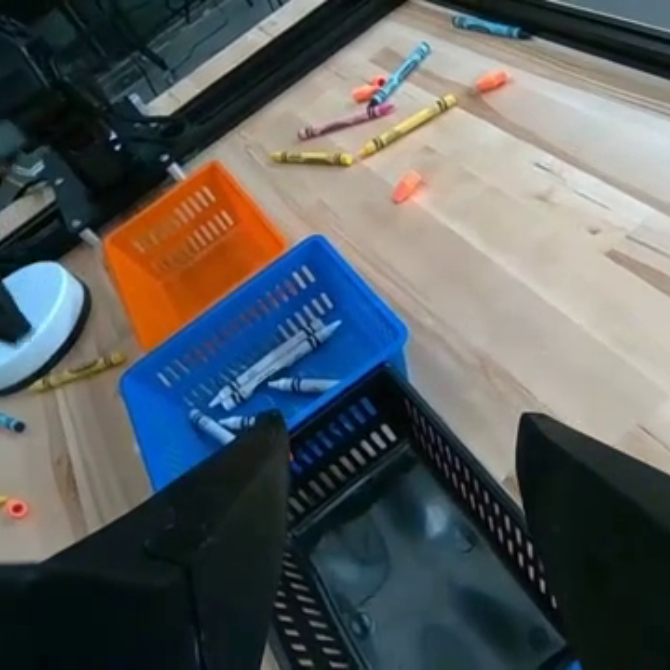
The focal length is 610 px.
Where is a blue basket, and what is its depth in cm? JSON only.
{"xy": [309, 287], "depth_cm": 38.9}
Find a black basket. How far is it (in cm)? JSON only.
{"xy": [408, 523], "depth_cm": 30.6}
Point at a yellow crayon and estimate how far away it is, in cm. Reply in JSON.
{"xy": [445, 103], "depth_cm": 49.5}
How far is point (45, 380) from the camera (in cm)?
49.0
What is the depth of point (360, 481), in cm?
32.9
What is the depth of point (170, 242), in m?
0.49
